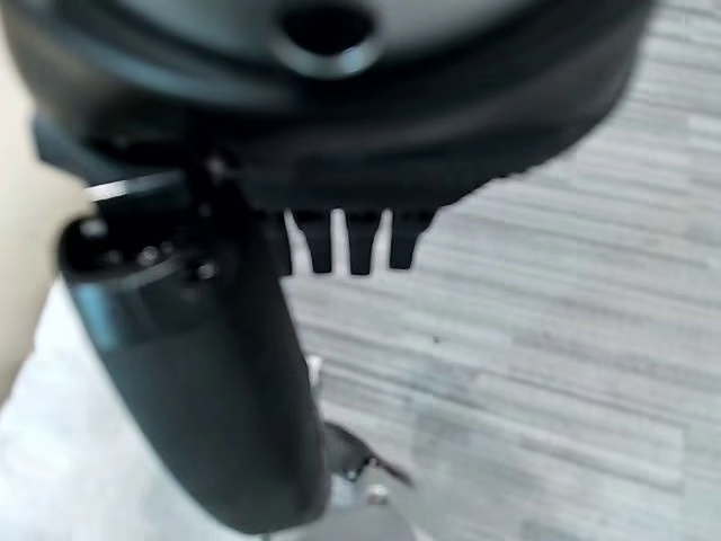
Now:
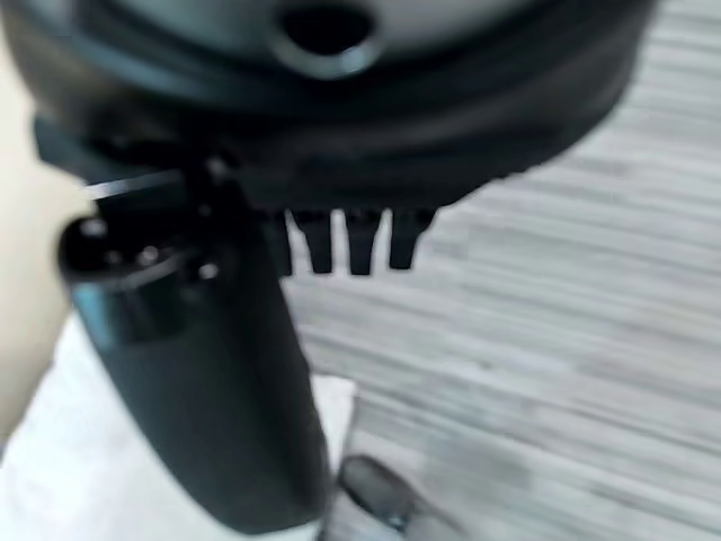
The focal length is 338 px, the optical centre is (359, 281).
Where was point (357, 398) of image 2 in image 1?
[322, 372]
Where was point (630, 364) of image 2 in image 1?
[560, 336]
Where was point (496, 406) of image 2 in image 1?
[444, 375]
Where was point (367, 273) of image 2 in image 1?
on the gripper
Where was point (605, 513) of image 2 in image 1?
[532, 463]
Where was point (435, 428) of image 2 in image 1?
[390, 396]
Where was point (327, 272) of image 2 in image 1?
on the gripper
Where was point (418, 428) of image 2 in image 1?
[376, 397]
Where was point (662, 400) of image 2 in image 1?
[586, 366]
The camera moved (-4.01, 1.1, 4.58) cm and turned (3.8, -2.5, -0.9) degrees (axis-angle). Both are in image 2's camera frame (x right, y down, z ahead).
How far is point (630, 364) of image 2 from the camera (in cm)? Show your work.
In image 1: (560, 336)
Lens distortion: small
Corrected for the turn = (560, 336) rotated by (-3.8, 2.5, 0.9) degrees = (582, 365)
Disparity in x = 582 - 630 = -48 px
Pixels from centre = 582 - 359 = 223 px
Depth = (focal length × move right - pixels from centre × move ahead) / disparity = (338 × (-4.01) - 223 × 4.58) / (-48) = (-1355.38 - 1021.34) / (-48) = -2376.72 / (-48) = 49.5 cm
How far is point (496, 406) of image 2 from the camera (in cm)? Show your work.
In image 1: (444, 375)
Lens distortion: small
Corrected for the turn = (444, 375) rotated by (-3.8, 2.5, 0.9) degrees = (460, 402)
Disparity in x = 460 - 496 = -36 px
Pixels from centre = 460 - 359 = 101 px
Depth = (focal length × move right - pixels from centre × move ahead) / disparity = (338 × (-4.01) - 101 × 4.58) / (-36) = (-1355.38 - 462.58) / (-36) = -1817.96 / (-36) = 50.5 cm
